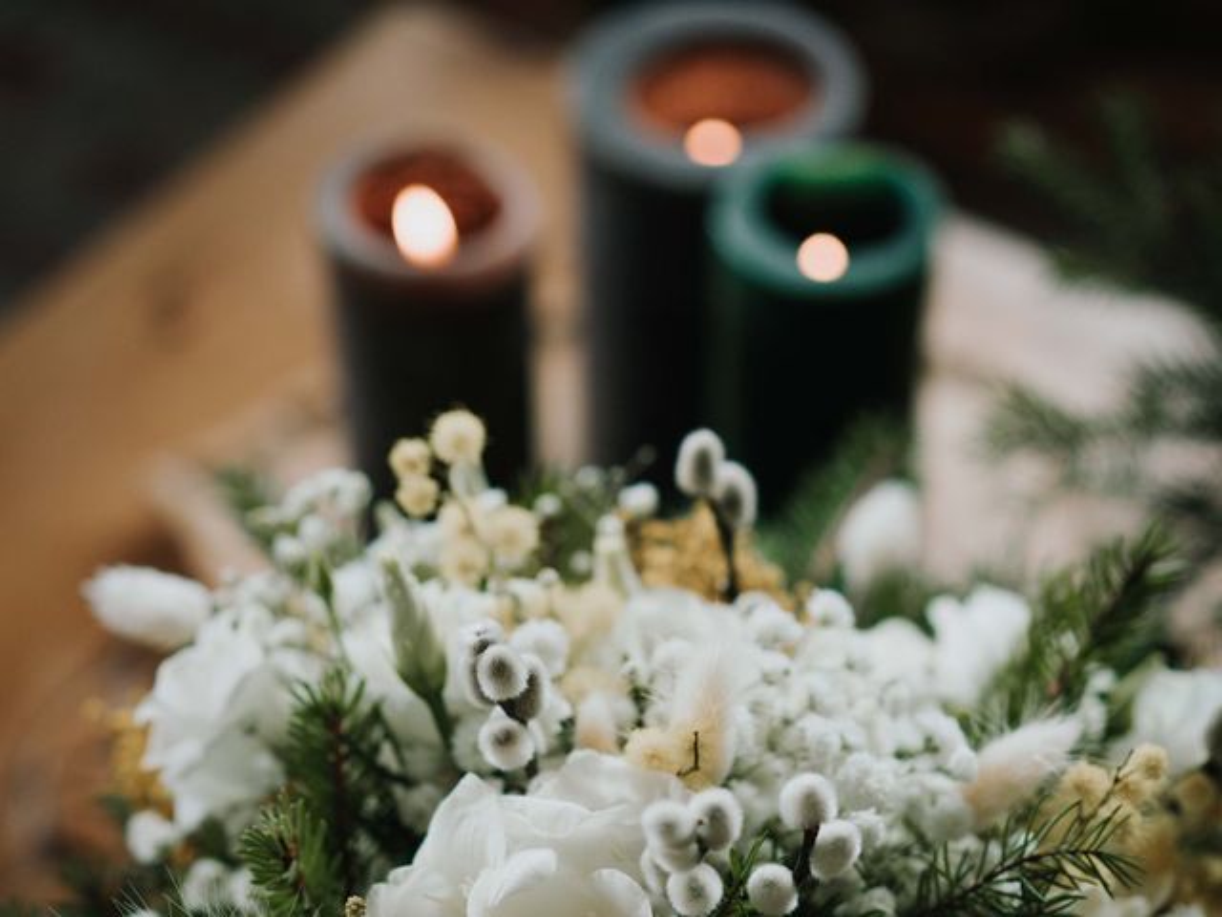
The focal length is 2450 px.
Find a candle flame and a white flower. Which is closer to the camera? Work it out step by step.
Candle flame: at (424, 226), depth: about 74.6 cm
White flower: at (147, 606), depth: about 55.2 cm
Depths: 55.2 < 74.6
Closer: white flower
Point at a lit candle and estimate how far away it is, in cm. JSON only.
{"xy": [814, 298], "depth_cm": 68.2}
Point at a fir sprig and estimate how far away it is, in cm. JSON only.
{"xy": [1087, 627], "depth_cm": 56.4}
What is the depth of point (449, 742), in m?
0.539
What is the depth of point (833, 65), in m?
0.811
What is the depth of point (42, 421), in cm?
92.3
